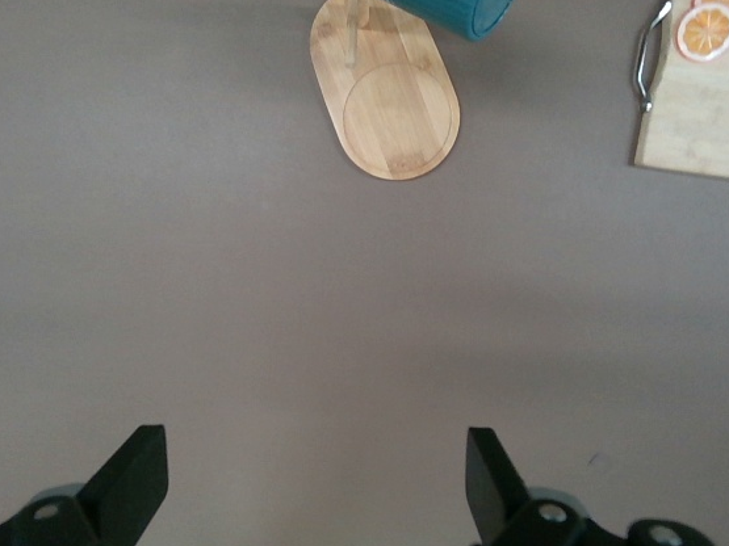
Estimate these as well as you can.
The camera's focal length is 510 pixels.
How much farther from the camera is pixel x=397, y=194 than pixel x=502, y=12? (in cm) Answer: About 20.9 cm
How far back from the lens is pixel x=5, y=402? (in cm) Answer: About 61.6 cm
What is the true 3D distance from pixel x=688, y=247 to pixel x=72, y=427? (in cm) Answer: About 77.1 cm
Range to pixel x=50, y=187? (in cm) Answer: About 58.2 cm
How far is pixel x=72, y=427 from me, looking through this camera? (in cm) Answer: About 62.1 cm
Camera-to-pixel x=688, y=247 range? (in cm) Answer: About 59.6 cm
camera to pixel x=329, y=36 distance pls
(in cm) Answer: About 55.5 cm
